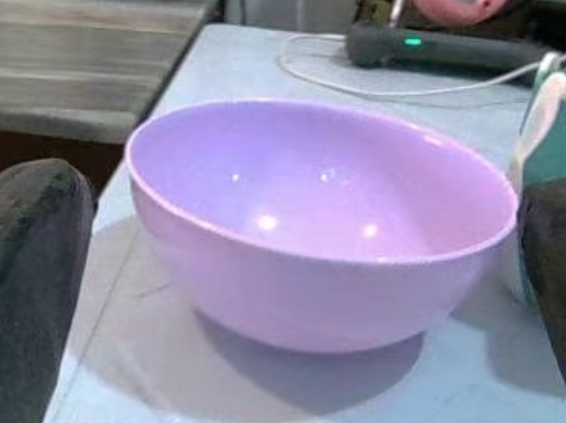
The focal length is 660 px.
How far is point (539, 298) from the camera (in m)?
0.10
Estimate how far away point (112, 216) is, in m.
0.32
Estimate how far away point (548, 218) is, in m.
0.09
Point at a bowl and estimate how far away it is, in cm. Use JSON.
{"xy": [323, 227], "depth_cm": 29.7}
